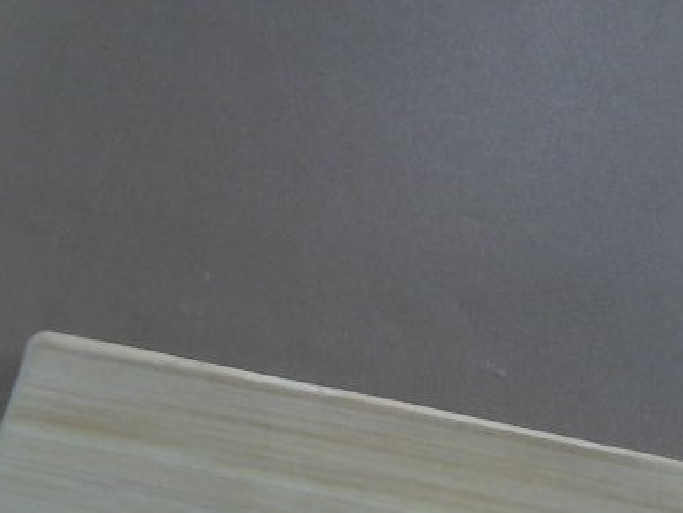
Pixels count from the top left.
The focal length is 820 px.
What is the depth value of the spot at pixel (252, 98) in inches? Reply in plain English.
The spot at pixel (252, 98) lies at roughly 8.5 in from the camera.
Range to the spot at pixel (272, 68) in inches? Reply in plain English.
The picture puts the spot at pixel (272, 68) at a depth of 8.6 in.
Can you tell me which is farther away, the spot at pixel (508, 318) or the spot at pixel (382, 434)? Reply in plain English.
For the spot at pixel (508, 318) versus the spot at pixel (382, 434), the deeper object is the spot at pixel (508, 318).
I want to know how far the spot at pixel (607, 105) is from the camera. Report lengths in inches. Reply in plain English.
The camera sees the spot at pixel (607, 105) at a depth of 8.5 in.
